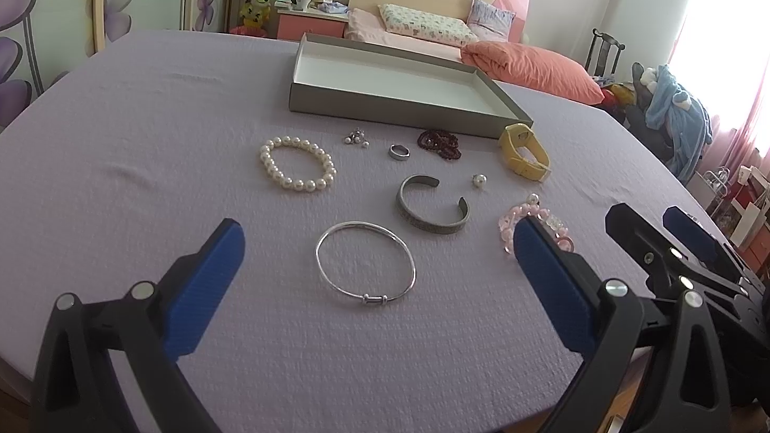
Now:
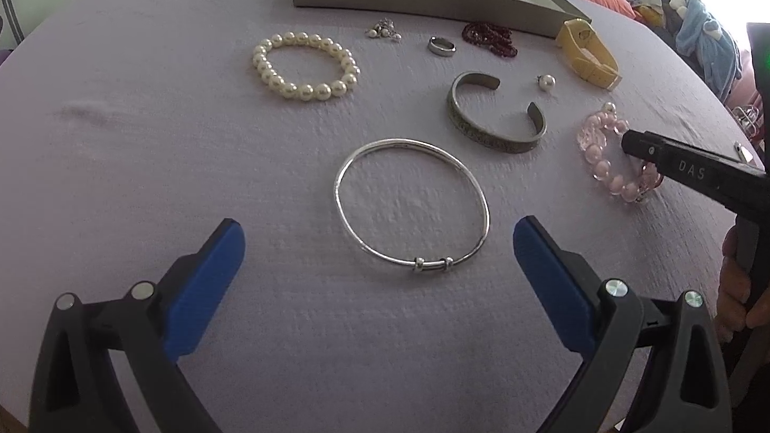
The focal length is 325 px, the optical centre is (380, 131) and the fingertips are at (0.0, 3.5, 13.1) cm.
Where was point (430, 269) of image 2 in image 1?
[372, 302]
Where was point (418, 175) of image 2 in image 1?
[370, 247]
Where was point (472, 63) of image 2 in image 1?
[421, 166]
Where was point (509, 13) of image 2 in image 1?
[459, 121]
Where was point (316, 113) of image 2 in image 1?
[305, 201]
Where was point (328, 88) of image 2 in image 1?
[313, 183]
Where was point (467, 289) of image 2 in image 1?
[396, 317]
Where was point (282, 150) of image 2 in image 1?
[282, 224]
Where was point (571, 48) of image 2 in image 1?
[508, 149]
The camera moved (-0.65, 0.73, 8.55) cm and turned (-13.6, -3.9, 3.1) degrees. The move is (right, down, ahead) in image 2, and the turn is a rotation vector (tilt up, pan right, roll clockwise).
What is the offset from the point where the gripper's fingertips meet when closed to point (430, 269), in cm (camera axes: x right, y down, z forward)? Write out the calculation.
Same point in image 1: (372, 302)
Lens distortion: too large to triangulate
Estimated depth ≈ 11.7 cm
Right of the camera ≈ 1.9 cm
Down from the camera ≈ 5.4 cm
Offset = (right, down, depth) - fingertips = (1.9, 5.4, 11.7) - (0.0, 3.5, 13.1) = (1.9, 1.9, -1.4) cm
Between the fingers? maybe
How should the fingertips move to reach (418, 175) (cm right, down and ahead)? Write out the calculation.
Same point in image 1: (370, 247)
Lens distortion: small
With the camera's turn undone = (370, 247) rotated by (13.6, 3.9, -3.1) degrees = (396, 165)
Shift in x = 396 - 418 = -22 px
Pixels from centre = 396 - 380 = 16 px
Depth = (focal length · move right - pixels from centre · move ahead) / shift = (325 · (-0.65) - 16 · 8.55) / (-22) = (-211.25 - 136.8) / (-22) = -348.05 / (-22) = 15.8 cm
Right of the camera = (x - centre x) · depth / focal length = (418 - 380) · 15.8 / 325 = 1.8 cm
Down from the camera = (y - centre y) · depth / focal length = (175 - 131) · 15.8 / 325 = 2.1 cm
Offset = (right, down, depth) - fingertips = (1.8, 2.1, 15.8) - (0.0, 3.5, 13.1) = (1.8, -1.4, 2.7) cm
Between the fingers? no
